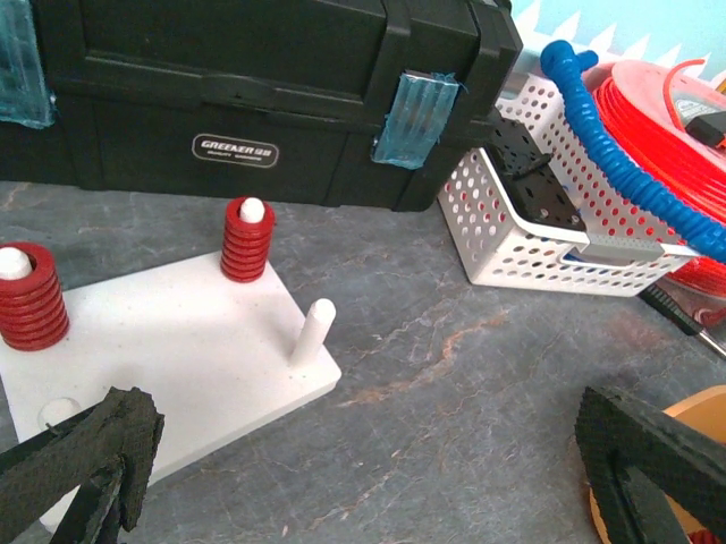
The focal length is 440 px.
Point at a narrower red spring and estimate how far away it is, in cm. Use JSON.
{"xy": [247, 240], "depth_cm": 26.7}
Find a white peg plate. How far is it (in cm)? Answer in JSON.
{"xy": [171, 328], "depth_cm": 26.0}
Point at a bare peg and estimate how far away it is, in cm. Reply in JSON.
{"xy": [313, 332], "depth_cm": 24.4}
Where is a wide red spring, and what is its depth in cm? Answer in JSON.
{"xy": [30, 297], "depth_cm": 20.0}
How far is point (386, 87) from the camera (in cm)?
29.9
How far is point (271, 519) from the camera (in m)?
0.223
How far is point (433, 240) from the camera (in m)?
0.410
